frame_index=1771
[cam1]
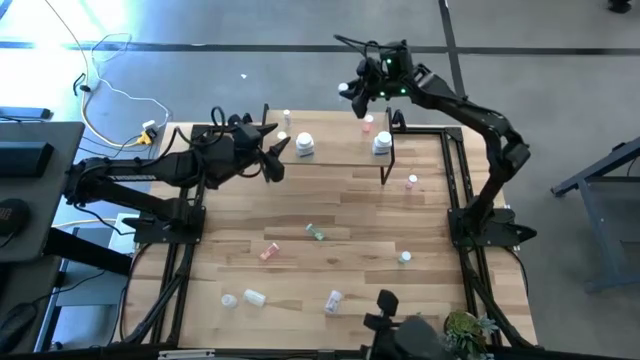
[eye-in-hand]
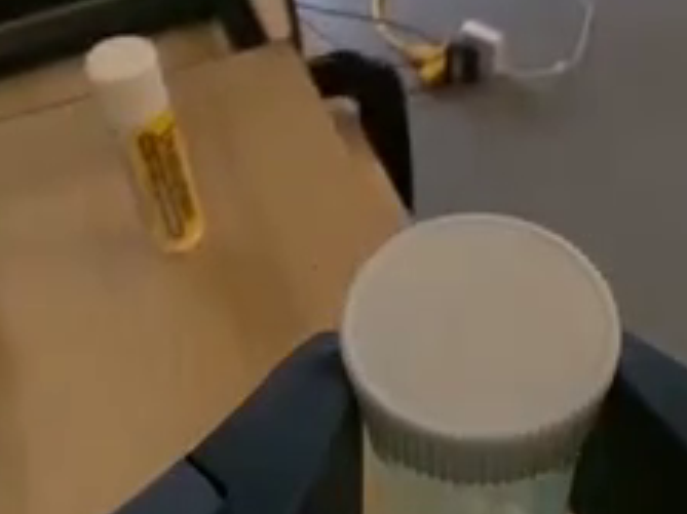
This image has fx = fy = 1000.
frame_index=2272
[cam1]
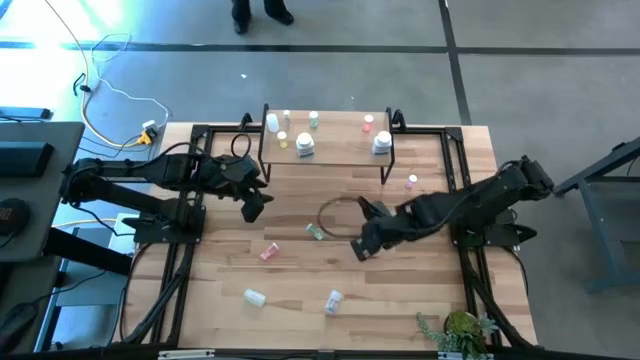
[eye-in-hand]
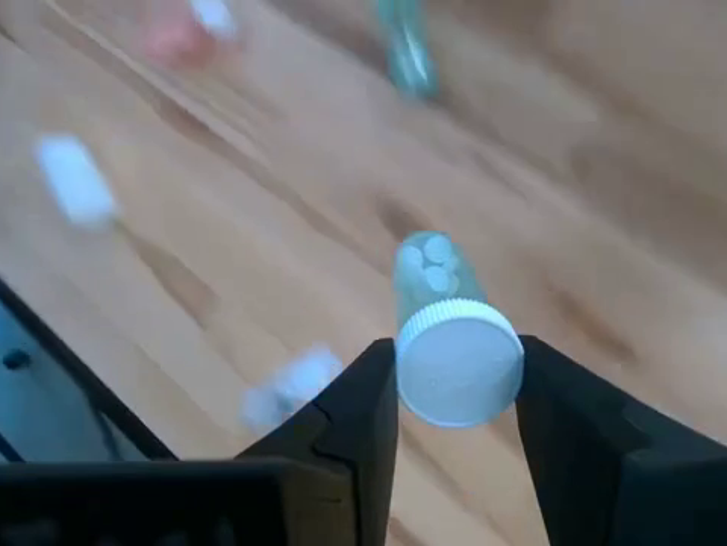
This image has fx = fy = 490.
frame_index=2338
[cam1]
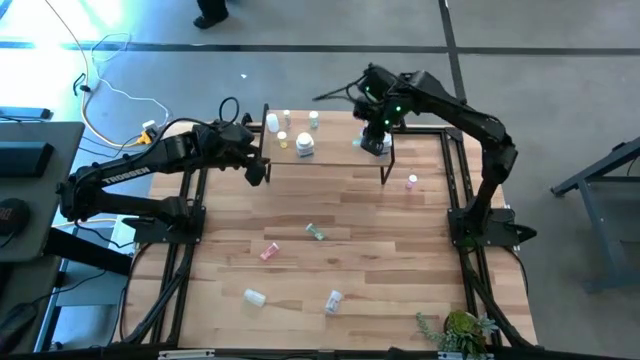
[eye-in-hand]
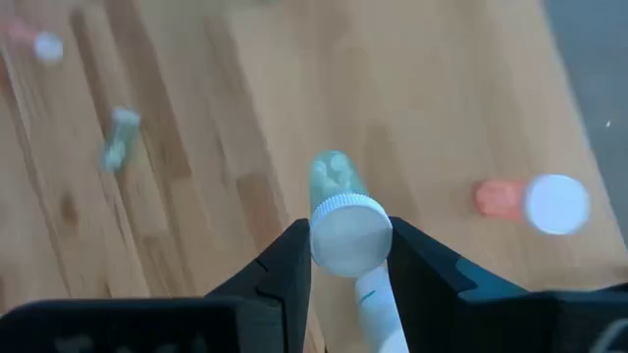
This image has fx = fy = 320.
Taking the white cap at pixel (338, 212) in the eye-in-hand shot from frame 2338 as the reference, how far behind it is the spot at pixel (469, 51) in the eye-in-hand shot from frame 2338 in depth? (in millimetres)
Roughly 110 millimetres.
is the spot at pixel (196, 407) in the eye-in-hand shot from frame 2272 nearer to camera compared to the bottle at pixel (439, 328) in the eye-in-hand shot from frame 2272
no
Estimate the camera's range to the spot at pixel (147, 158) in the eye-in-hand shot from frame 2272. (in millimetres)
372 millimetres from the camera.
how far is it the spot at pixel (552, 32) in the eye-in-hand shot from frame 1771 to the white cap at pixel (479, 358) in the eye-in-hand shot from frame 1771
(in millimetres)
~1882 millimetres
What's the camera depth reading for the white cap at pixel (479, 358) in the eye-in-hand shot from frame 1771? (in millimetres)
That's 89 millimetres.
